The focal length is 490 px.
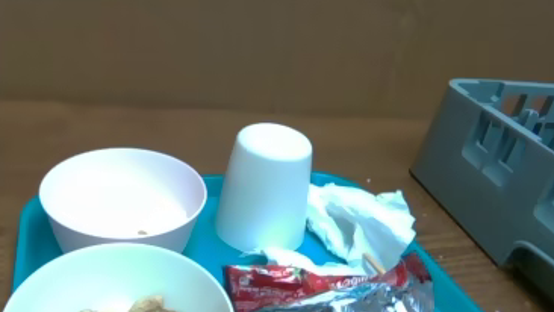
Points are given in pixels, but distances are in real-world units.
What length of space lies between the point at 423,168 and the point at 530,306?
179mm

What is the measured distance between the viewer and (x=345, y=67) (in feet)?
2.121

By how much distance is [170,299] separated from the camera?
28.9 cm

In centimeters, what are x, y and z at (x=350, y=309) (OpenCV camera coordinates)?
(4.0, 8.6, 28.3)

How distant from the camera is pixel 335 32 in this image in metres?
0.620

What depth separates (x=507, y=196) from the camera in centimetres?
43.4

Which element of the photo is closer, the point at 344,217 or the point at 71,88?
the point at 344,217

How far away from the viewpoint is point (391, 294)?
291 millimetres

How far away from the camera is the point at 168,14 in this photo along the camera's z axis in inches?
21.90

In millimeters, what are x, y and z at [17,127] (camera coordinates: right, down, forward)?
(-280, -31, 497)

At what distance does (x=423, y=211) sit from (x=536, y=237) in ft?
0.352

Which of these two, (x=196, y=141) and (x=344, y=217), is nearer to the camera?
(x=344, y=217)

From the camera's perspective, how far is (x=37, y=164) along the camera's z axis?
1.456 feet

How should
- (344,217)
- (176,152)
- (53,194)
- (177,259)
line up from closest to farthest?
(177,259), (53,194), (344,217), (176,152)

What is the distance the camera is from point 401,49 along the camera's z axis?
655 mm

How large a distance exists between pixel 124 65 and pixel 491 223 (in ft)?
1.363

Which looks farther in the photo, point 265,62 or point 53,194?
point 265,62

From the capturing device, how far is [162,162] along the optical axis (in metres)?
0.391

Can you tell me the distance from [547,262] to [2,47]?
56.4 cm

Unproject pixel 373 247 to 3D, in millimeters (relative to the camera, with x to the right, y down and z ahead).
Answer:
(70, 69, 381)

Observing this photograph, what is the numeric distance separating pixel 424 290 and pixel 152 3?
419 millimetres

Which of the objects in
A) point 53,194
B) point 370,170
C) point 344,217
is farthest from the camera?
point 370,170

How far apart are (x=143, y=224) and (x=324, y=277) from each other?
0.151m
